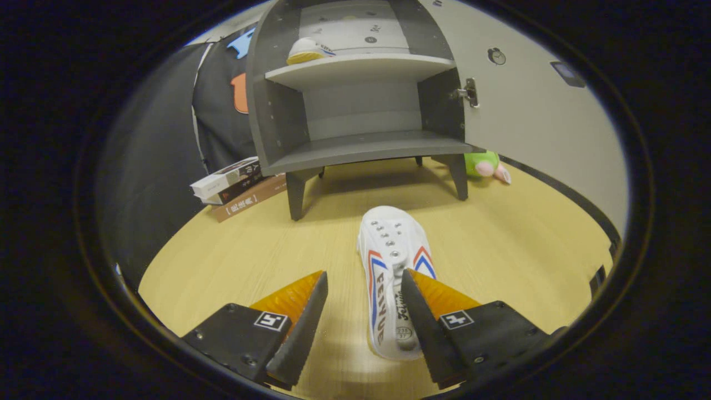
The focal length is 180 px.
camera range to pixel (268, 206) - 42 cm
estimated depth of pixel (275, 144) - 27 cm
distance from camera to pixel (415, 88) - 39 cm
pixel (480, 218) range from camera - 26 cm
